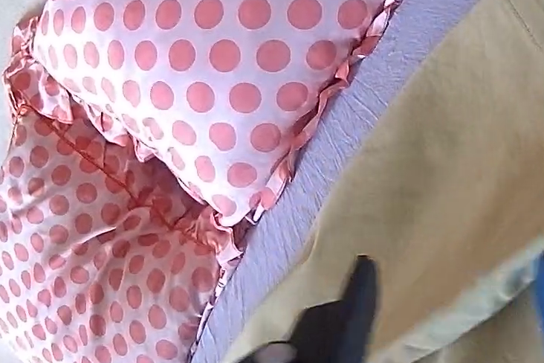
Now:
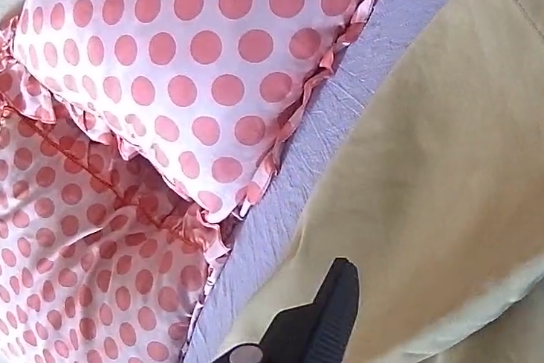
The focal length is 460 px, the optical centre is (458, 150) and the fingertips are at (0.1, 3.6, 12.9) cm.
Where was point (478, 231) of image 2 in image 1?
[485, 239]
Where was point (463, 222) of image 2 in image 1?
[471, 230]
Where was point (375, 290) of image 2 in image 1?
[386, 292]
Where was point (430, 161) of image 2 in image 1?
[438, 171]
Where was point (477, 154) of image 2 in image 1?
[482, 166]
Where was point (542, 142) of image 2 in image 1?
[542, 156]
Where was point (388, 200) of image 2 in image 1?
[397, 208]
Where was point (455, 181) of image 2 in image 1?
[461, 191]
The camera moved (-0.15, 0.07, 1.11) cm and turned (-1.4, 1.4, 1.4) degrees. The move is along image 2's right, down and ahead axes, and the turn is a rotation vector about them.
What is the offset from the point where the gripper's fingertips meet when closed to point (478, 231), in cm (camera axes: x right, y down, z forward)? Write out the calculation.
In image 1: (485, 239)
Lens distortion: small
Corrected for the turn = (485, 239) rotated by (1.4, -1.4, -1.4) degrees = (476, 227)
Parallax in y = 227 − 231 = -4 px, too small to triangulate
Estimated depth ≈ 15.2 cm
Right of the camera = (x − centre x) × depth / focal length = (478 − 458) × 15.2 / 460 = 0.7 cm
Down from the camera = (y − centre y) × depth / focal length = (231 − 150) × 15.2 / 460 = 2.7 cm
Offset = (right, down, depth) − fingertips = (0.7, 2.7, 15.2) − (0.1, 3.6, 12.9) = (0.6, -0.9, 2.3) cm
Between the fingers? no
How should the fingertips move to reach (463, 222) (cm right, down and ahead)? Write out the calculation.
In image 1: (471, 230)
Lens distortion: small
Corrected for the turn = (471, 230) rotated by (1.4, -1.4, -1.4) degrees = (462, 218)
Parallax in y = 218 − 222 = -4 px, too small to triangulate
Estimated depth ≈ 16.1 cm
Right of the camera = (x − centre x) × depth / focal length = (463 − 458) × 16.1 / 460 = 0.2 cm
Down from the camera = (y − centre y) × depth / focal length = (222 − 150) × 16.1 / 460 = 2.5 cm
Offset = (right, down, depth) − fingertips = (0.2, 2.5, 16.1) − (0.1, 3.6, 12.9) = (0.1, -1.1, 3.2) cm
Between the fingers? no
